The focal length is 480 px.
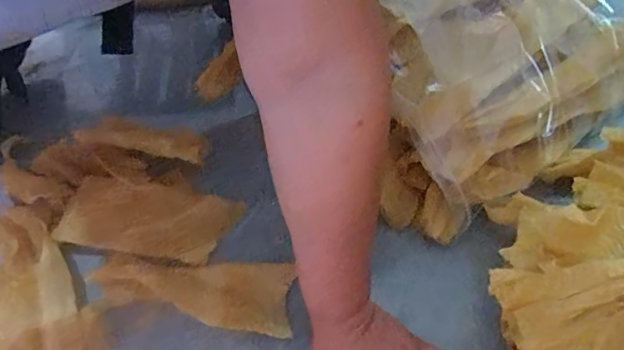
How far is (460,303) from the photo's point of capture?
460 millimetres

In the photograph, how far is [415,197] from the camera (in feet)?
1.63

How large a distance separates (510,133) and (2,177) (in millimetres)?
566

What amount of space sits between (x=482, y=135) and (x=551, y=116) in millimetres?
86

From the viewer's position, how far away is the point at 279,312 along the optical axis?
1.456 ft

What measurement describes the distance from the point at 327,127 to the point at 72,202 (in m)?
0.33

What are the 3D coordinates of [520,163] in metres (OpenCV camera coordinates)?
(0.214, -0.012, 0.494)

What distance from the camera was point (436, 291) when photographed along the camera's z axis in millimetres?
475

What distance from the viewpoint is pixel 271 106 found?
1.059 feet

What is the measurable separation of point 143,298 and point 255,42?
0.29 m

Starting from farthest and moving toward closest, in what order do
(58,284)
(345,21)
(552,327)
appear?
(58,284)
(552,327)
(345,21)

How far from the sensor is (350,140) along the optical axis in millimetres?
328

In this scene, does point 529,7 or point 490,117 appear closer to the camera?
point 490,117

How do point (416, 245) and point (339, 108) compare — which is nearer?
point (339, 108)

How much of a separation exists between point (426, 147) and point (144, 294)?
12.00 inches

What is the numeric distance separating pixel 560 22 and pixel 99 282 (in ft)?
1.92

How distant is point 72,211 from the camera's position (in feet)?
1.67

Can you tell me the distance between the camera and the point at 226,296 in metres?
0.46

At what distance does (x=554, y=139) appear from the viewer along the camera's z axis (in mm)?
498

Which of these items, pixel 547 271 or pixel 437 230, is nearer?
pixel 547 271

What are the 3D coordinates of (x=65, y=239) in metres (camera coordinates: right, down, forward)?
(-0.252, 0.066, 0.491)

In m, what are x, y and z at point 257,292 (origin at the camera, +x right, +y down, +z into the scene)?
(-0.052, 0.113, 0.461)

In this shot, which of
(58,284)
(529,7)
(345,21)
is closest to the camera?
(345,21)
